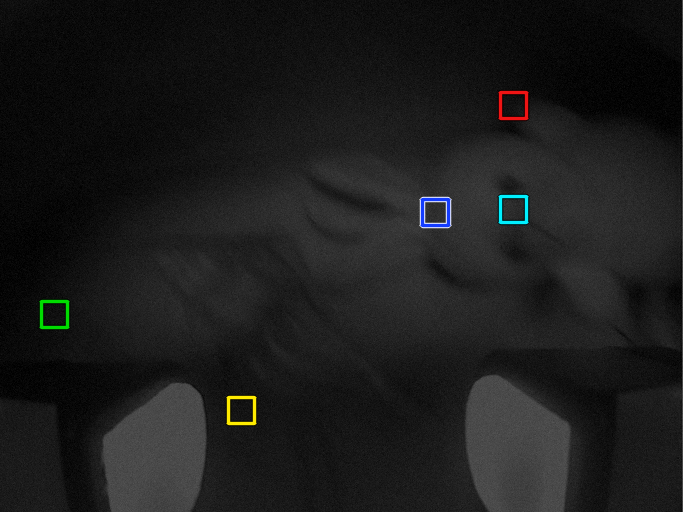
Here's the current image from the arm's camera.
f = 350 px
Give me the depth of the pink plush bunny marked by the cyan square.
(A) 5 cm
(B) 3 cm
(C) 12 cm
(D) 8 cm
D
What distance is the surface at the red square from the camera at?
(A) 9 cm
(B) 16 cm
A
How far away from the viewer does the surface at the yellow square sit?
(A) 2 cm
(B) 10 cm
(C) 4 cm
B
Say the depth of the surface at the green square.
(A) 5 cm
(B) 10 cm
B
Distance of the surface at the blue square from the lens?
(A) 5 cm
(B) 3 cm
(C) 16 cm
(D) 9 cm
D
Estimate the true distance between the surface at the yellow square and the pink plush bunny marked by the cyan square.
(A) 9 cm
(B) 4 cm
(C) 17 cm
A
